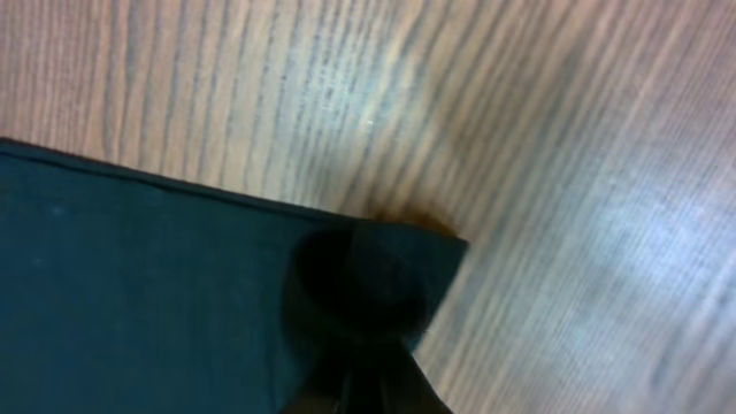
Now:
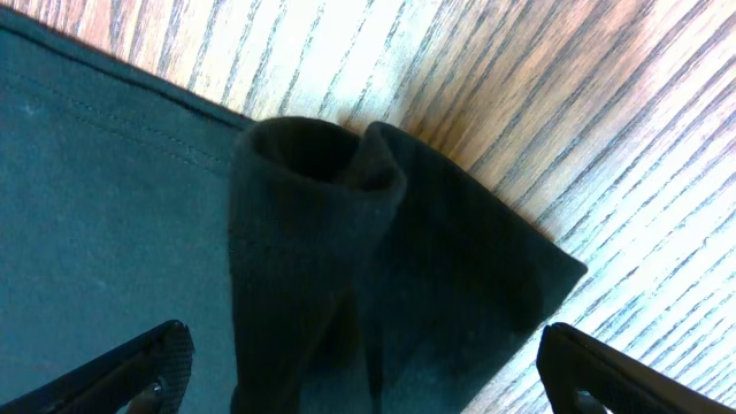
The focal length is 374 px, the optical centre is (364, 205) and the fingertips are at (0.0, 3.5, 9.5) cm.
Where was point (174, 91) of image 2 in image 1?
[149, 177]
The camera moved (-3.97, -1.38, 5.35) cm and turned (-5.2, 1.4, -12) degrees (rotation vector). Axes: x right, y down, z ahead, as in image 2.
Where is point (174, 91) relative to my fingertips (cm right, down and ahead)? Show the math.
In image 1: (149, 177)
Lens distortion: small
With the camera's turn undone = (149, 177) rotated by (5.2, -1.4, 12) degrees = (148, 95)
Disparity in x = 148 − 174 = -26 px
Pixels from centre = 148 − 364 = -216 px
Depth = (focal length × move right − pixels from centre × move ahead) ÷ disparity = (374 × (-3.97) − (-216) × 5.35) ÷ (-26) = (-1484.78 − (-1155.6)) ÷ (-26) = -329.18 ÷ (-26) = 12.7 cm
Right of the camera = (x − centre x) × depth ÷ focal length = (174 − 364) × 12.7 ÷ 374 = -6.5 cm
Down from the camera = (y − centre y) × depth ÷ focal length = (91 − 205) × 12.7 ÷ 374 = -3.9 cm
From the fingertips = (right, down, depth) − fingertips = (-6.5, -3.9, 12.7) − (0.0, 3.5, 9.5) = (-6.5, -7.4, 3.2) cm
Between the fingers? no
